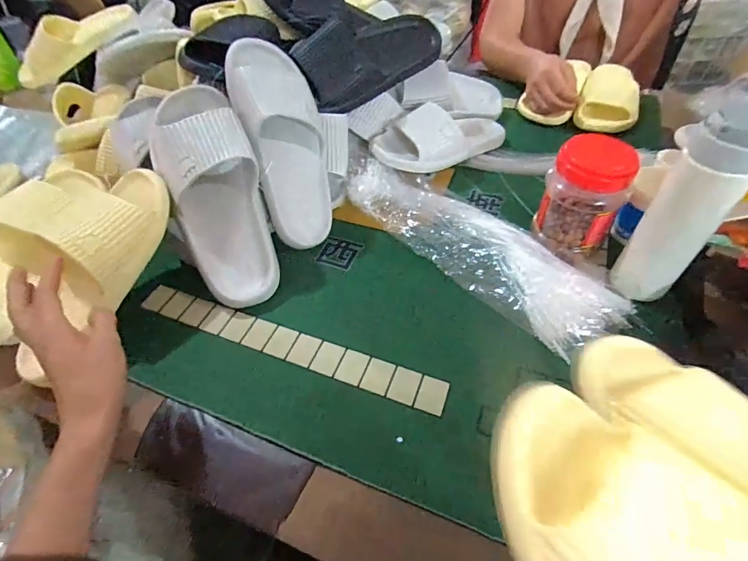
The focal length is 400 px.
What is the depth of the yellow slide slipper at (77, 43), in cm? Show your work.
Edge pixels: (21, 85), (127, 4)
Physical size parallel to the image plane ≈ 25.9 cm
Size in the image = √((127 - 21)² + (85 - 4)²) = 133 px
Depth = focal length · physical size / size in the image = 400 · 25.9 / 133 = 77.9 cm
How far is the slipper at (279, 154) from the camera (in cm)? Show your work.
Edge pixels: (249, 38), (321, 243)
Physical size parallel to the image plane ≈ 29.2 cm
Size in the image = √((321 - 249)² + (243 - 38)²) = 217 px
Depth = focal length · physical size / size in the image = 400 · 29.2 / 217 = 53.8 cm
